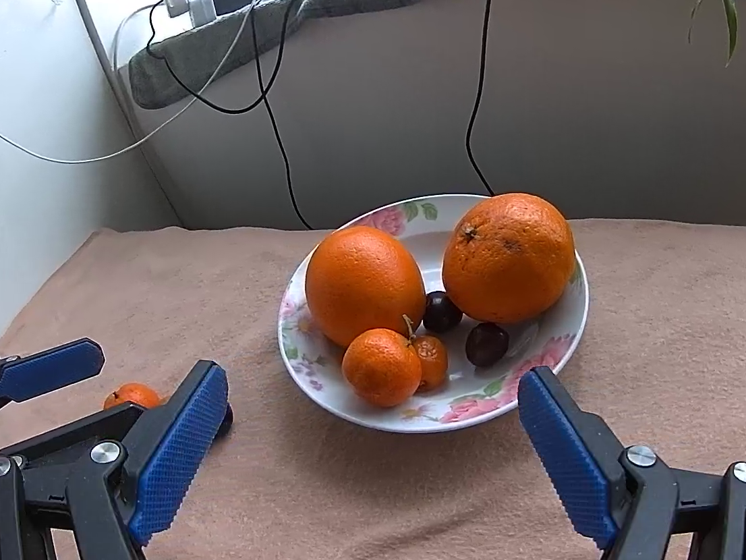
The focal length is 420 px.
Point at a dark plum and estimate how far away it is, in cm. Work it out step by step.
Pixel: (488, 341)
Endpoints: (465, 345), (508, 345)
Size in the image = 508 - 465 = 43 px
Actual size ~ 2.2 cm
Distance from the camera = focal length * actual size / size in the image = 420 * 2.2 / 43 = 21.5 cm
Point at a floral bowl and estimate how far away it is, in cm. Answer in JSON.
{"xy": [473, 395], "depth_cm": 18.5}
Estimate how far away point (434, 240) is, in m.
0.286
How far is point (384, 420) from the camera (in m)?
0.176
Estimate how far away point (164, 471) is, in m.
0.070
